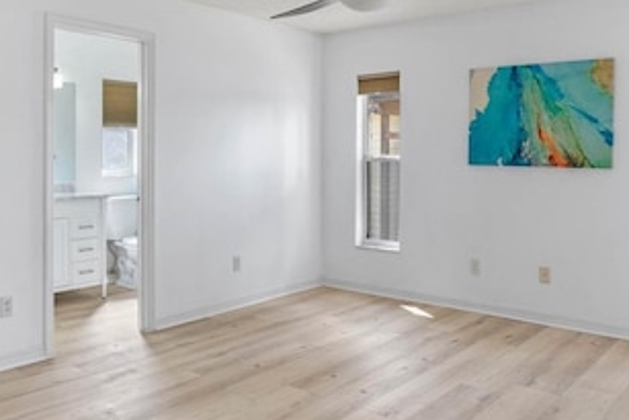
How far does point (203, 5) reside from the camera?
4.76 metres

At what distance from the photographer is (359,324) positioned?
4843 millimetres

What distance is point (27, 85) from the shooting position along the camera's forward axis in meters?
3.62

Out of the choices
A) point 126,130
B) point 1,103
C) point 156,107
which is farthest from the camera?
point 126,130

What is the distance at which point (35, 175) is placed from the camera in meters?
3.72

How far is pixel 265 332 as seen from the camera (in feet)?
15.0

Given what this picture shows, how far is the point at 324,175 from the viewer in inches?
243

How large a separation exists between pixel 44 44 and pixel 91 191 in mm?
2678

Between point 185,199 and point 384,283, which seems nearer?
point 185,199

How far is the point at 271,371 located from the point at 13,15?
269 cm

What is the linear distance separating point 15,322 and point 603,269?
406 centimetres

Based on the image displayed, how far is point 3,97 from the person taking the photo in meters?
3.51

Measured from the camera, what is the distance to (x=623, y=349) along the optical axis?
4.40 meters

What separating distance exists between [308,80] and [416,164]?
1356mm

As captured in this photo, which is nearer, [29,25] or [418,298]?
[29,25]

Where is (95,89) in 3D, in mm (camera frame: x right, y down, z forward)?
(-2290, -1261, 6113)

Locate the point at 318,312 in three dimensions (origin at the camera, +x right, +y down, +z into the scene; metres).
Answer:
(0.01, 0.83, 5.19)

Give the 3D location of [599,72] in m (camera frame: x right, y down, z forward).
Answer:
(2.04, -1.01, 4.56)

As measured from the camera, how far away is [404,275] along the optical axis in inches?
223

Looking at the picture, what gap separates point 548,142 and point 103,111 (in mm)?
4252

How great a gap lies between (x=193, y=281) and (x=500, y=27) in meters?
3.19

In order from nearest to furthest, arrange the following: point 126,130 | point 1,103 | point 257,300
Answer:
point 1,103 → point 257,300 → point 126,130

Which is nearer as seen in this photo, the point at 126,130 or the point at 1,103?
the point at 1,103
